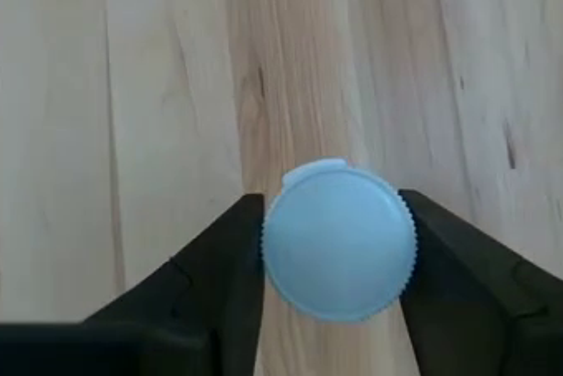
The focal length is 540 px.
Operator: How wide does the hand have to open to take the white cap @ (340, 229)? (in mm)
Robot: 26 millimetres
